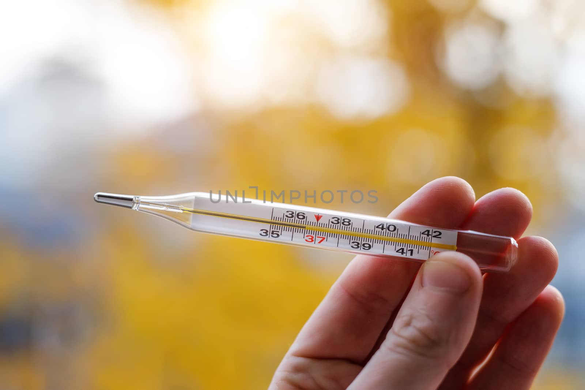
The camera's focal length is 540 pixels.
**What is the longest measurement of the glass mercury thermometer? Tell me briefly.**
123 mm or so.

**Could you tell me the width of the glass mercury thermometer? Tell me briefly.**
Close to 10 mm.

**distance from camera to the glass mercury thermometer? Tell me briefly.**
It's 158 mm away.

